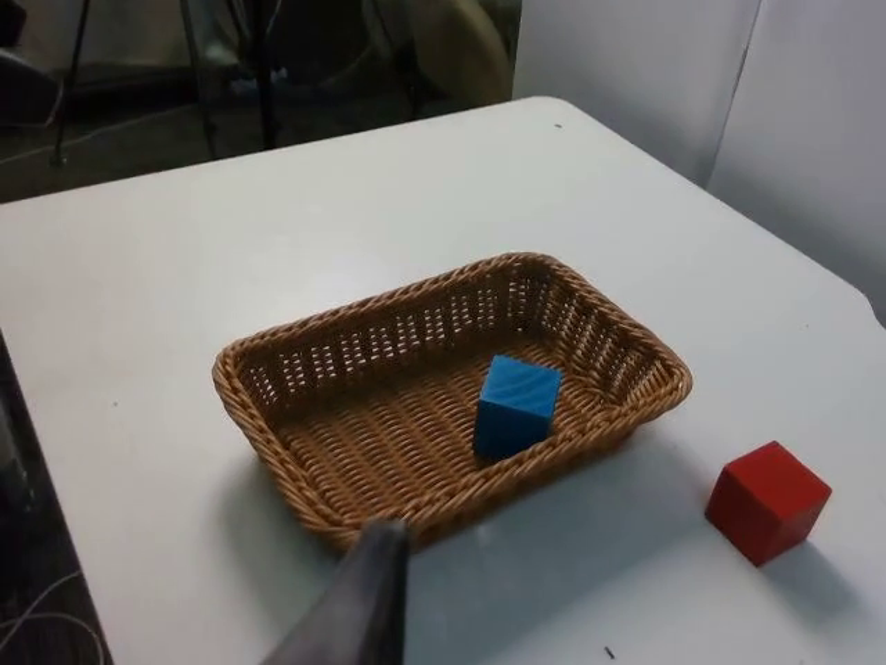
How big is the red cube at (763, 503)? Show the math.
Real span ≈ 6.8 cm
Edges: (728, 539), (802, 464)
Span in the image = √((802 - 728)² + (539 - 464)²) = 105 px
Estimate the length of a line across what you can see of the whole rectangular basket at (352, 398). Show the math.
Real span ≈ 17.9 cm
Edges: (406, 288), (511, 498)
Span in the image = √((511 - 406)² + (498 - 288)²) = 235 px
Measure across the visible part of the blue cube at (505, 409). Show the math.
Real span ≈ 4.8 cm
Edges: (479, 404), (551, 419)
Span in the image = √((551 - 479)² + (419 - 404)²) = 74 px
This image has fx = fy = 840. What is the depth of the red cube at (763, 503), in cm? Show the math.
Depth = focal length · real span / span in the image = 840 · 6.8 / 105 = 54.4 cm
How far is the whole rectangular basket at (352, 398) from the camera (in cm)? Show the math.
Depth = focal length · real span / span in the image = 840 · 17.9 / 235 = 64.0 cm
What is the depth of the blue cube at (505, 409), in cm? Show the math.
Depth = focal length · real span / span in the image = 840 · 4.8 / 74 = 54.5 cm
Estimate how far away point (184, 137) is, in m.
2.617
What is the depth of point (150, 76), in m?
2.683
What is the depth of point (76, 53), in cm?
247.1
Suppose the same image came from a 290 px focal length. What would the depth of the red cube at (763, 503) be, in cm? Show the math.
Depth = focal length · real span / span in the image = 290 · 6.8 / 105 = 18.8 cm
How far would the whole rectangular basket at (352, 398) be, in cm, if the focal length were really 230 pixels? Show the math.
Depth = focal length · real span / span in the image = 230 · 17.9 / 235 = 17.5 cm
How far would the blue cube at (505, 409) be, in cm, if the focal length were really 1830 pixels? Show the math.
Depth = focal length · real span / span in the image = 1830 · 4.8 / 74 = 118.7 cm
